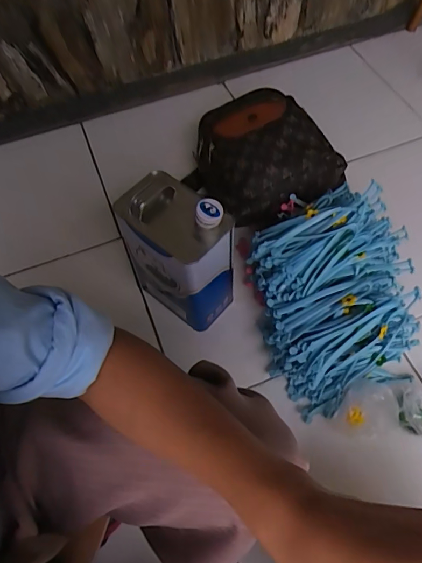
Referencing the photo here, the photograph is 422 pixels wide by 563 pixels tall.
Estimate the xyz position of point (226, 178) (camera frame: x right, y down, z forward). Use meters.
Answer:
(0.029, -0.198, 0.781)

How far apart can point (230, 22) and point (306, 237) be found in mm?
609

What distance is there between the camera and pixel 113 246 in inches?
33.03

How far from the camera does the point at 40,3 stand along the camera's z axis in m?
0.792

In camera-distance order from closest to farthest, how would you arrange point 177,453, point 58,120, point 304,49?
1. point 177,453
2. point 58,120
3. point 304,49

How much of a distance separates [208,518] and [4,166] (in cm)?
95.0

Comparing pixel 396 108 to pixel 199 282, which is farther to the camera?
pixel 396 108

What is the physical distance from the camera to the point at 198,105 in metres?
1.038

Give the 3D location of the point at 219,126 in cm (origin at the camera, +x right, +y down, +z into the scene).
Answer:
(1.7, -30.9, 81.0)

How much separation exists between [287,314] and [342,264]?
12.2cm

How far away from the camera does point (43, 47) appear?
0.855m

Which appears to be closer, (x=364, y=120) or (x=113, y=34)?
(x=113, y=34)

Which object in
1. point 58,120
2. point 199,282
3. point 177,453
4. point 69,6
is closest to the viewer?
point 177,453

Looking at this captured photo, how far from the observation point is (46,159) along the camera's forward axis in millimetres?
974

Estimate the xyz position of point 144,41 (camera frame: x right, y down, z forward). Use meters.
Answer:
(-0.150, -0.542, 0.920)

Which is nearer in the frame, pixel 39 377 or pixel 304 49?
pixel 39 377

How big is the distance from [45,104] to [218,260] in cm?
63.8

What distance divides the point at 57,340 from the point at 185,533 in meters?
0.196

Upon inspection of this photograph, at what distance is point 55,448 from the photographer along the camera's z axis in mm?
351

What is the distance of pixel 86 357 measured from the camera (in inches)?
11.61

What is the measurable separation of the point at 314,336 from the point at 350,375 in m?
0.088

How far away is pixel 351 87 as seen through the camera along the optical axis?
106.8cm

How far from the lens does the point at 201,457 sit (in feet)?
0.790
